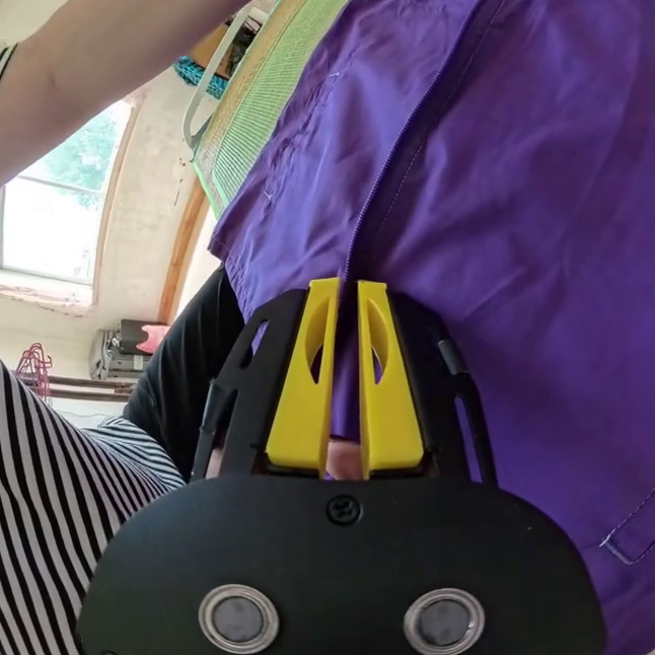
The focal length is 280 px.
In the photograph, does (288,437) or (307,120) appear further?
(307,120)

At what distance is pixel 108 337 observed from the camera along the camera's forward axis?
9.994ft

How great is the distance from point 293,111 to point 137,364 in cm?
362.5

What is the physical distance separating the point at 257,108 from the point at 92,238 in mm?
3252

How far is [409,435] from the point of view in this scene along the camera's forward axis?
6.7 cm

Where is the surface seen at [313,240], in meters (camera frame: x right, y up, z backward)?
(-0.012, 0.072, -0.230)

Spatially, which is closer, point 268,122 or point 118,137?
point 268,122

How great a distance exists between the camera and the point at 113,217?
2.426m

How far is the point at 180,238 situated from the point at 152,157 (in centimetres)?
97.8

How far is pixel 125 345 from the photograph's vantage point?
2.889 meters

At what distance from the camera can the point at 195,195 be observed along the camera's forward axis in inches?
106.82

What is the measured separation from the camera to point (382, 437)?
67mm

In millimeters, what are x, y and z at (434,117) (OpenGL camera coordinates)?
(67, 132, -140)

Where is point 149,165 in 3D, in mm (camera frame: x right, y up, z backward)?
(-1871, 1585, -2293)

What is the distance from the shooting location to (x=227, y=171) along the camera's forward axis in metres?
0.493

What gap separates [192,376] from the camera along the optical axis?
35.5cm

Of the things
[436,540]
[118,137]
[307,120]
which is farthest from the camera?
[118,137]

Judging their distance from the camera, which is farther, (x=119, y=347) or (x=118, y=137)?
(x=119, y=347)

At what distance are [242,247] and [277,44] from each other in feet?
1.860

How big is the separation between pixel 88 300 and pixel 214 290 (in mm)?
3722

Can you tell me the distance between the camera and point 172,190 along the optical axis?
2577 millimetres

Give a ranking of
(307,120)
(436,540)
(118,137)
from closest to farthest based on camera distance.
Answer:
(436,540) → (307,120) → (118,137)
